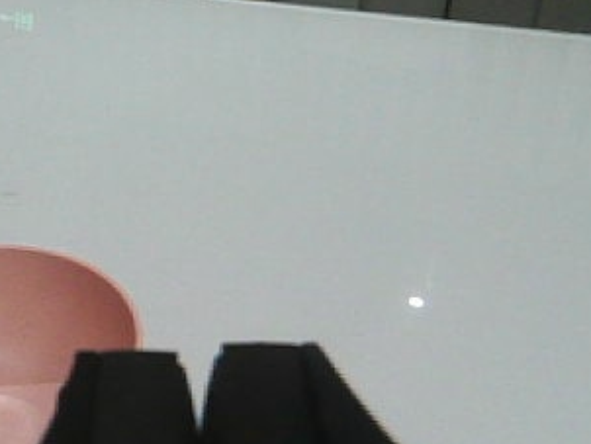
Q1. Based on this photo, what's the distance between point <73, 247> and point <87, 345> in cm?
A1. 12.0

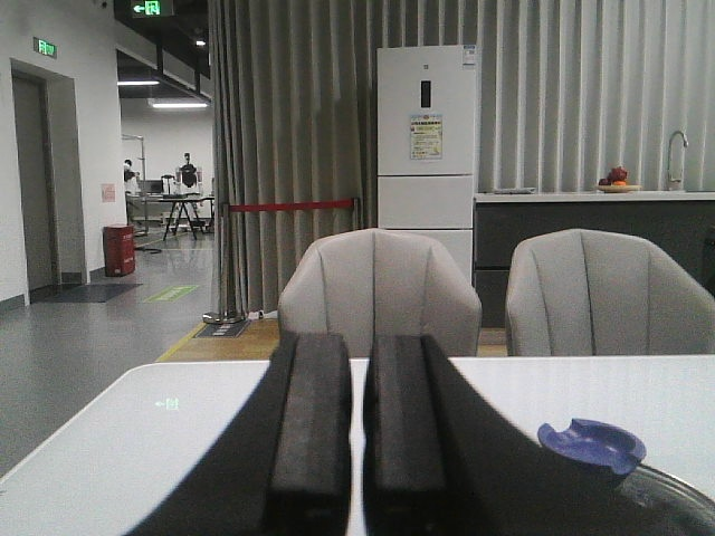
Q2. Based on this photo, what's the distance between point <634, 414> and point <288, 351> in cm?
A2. 70.8

